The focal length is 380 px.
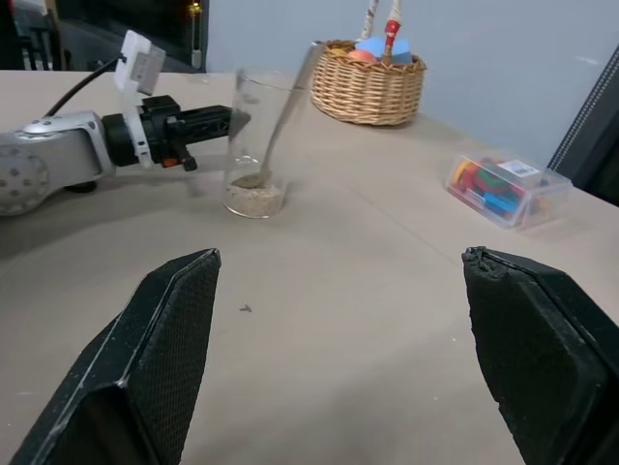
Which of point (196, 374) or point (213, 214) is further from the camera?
point (213, 214)

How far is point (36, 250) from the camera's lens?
284 mm

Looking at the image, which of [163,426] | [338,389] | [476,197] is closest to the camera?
[163,426]

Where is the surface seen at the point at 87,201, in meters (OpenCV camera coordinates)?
(-0.199, -0.028, 0.347)

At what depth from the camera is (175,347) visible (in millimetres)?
71

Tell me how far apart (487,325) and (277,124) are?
10.85 inches

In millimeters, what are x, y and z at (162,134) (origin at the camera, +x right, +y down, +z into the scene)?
(-131, -89, 348)

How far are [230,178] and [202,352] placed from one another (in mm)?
291

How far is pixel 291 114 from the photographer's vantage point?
32.9cm

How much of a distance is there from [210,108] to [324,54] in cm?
32.2

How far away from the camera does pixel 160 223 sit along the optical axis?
341 mm

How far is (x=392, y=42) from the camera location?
0.576m

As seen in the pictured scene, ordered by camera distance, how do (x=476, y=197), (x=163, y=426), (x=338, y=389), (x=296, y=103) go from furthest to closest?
1. (x=476, y=197)
2. (x=296, y=103)
3. (x=338, y=389)
4. (x=163, y=426)

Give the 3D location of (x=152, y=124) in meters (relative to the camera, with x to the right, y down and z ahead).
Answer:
(-0.138, -0.096, 0.343)

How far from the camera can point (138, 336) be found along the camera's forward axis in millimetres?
63

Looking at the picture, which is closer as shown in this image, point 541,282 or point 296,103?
point 541,282

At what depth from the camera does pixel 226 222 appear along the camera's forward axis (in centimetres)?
36.1

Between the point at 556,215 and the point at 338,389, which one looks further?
the point at 556,215

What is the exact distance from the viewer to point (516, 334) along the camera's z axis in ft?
0.244

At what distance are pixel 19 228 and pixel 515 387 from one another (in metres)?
0.352

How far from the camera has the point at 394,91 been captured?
0.608m

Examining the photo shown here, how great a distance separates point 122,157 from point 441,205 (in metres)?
0.351

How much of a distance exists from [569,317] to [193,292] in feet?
0.233
